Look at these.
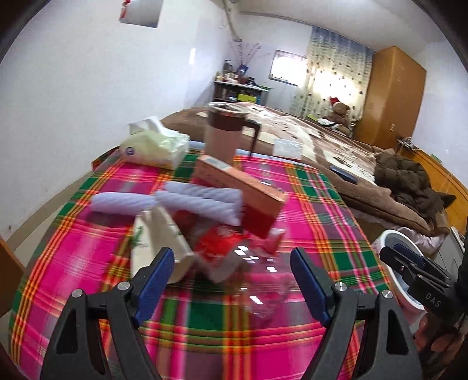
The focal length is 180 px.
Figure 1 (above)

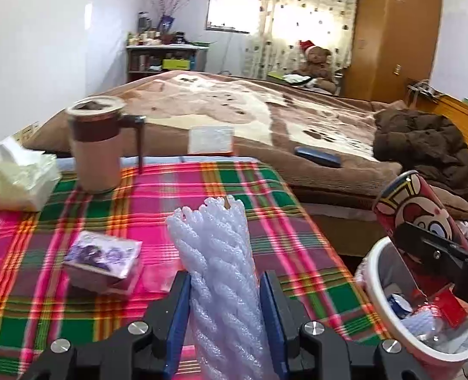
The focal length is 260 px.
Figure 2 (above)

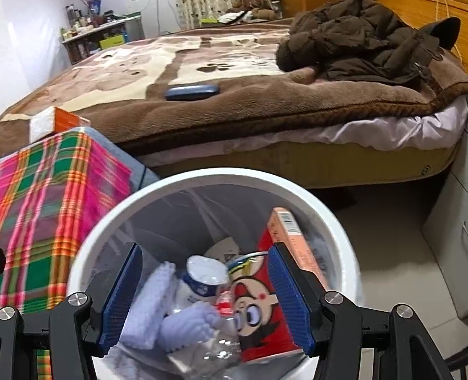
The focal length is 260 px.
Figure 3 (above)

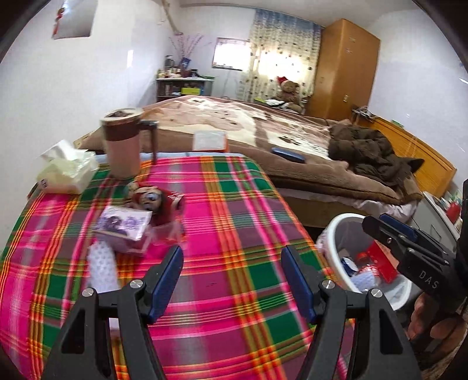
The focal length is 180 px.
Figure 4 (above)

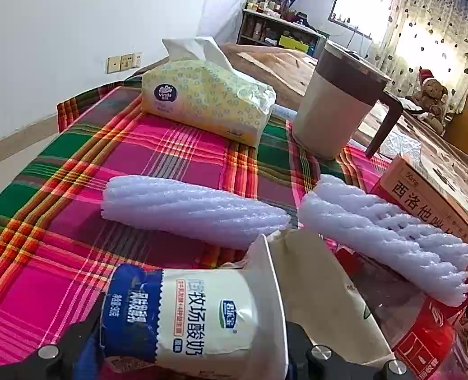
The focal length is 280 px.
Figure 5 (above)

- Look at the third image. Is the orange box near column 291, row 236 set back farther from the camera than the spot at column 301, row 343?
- yep
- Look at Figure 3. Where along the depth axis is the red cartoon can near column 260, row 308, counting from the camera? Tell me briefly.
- Roughly 169 millimeters.
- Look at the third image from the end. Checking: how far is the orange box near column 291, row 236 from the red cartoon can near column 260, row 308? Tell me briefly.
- About 77 millimeters.
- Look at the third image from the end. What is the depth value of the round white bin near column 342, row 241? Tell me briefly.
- Approximately 196 millimeters.
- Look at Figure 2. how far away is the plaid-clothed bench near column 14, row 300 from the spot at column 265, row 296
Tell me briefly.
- It's about 267 millimeters.
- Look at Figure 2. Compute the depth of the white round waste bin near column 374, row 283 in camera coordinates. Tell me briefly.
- 281 millimeters from the camera.
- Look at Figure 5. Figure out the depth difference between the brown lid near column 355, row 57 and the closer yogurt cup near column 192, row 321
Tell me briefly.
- by 197 millimeters
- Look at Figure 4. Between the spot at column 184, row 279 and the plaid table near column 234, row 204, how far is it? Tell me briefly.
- Looks like 158 millimeters.
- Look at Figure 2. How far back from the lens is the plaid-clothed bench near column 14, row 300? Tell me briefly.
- Approximately 186 millimeters.
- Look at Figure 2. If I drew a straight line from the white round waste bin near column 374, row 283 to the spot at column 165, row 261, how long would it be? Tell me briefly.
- They're about 255 millimeters apart.
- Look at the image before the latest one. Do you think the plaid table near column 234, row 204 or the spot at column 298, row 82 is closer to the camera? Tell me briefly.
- Should be the plaid table near column 234, row 204.
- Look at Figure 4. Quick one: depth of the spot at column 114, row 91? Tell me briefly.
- Roughly 1189 millimeters from the viewpoint.
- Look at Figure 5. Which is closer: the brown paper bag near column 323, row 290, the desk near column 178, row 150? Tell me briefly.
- The brown paper bag, I think.
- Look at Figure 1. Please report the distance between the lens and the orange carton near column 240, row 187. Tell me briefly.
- Its depth is about 184 millimeters.
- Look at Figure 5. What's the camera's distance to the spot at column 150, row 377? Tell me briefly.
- Its depth is about 101 millimeters.
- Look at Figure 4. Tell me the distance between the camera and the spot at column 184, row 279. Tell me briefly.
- Maybe 194 millimeters.
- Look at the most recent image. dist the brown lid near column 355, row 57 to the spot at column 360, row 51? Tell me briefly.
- ~2510 millimeters
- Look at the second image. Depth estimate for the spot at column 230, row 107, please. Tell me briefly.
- Close to 1086 millimeters.
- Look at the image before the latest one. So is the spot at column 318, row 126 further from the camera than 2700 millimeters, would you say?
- nope
